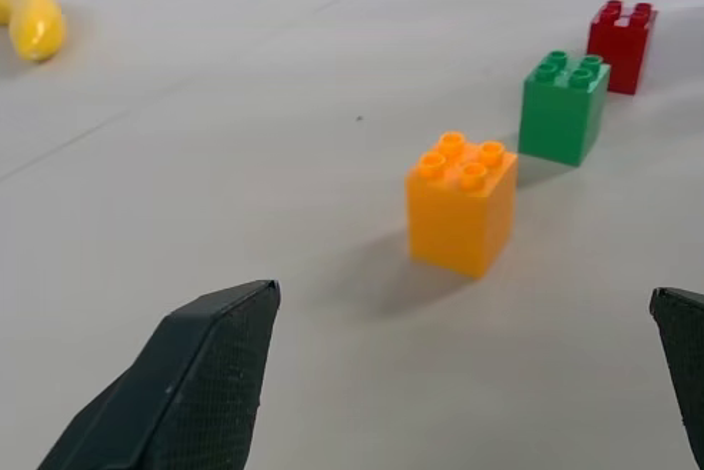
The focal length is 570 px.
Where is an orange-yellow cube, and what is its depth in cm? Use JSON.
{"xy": [460, 187], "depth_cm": 18.8}
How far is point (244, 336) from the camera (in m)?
0.084
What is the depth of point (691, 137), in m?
0.279
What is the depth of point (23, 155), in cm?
29.3
